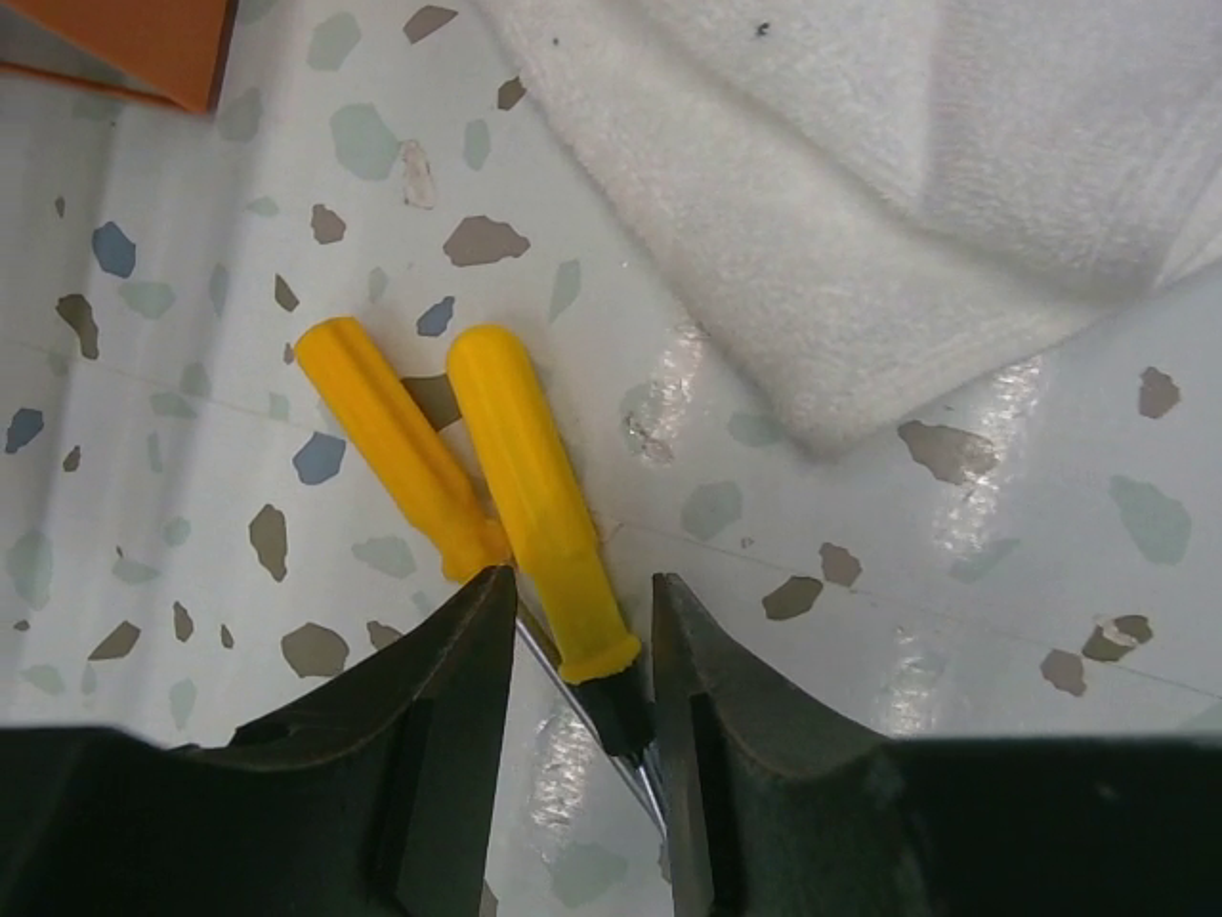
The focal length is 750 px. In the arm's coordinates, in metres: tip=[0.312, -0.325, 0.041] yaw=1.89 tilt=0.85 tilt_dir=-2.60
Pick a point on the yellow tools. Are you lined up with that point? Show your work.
Yellow tools: at (527, 467)
Going straight down, the gripper lands at: (600, 575)
Gap right in the picture ≈ -0.015 m
Gap up in the picture ≈ 0.024 m
Picture right, in the arm's axes = (cos(yaw), sin(yaw)) = (cos(1.89), sin(1.89)) = (-0.314, 0.949)
Picture up, in the arm's axes = (-sin(yaw), cos(yaw)) = (-0.949, -0.314)
Move = gap right * picture right + gap up * picture up = -0.015 * (-0.314, 0.949) + 0.024 * (-0.949, -0.314) = (-0.018, -0.022) m
Goal = tip + move = (0.312, -0.325) + (-0.018, -0.022) = (0.294, -0.347) m
Length of the move = sqrt((-0.018)^2 + (-0.022)^2) = 0.028 m
Lined up (within 0.02 m)? 0.028 >= 0.02, so no
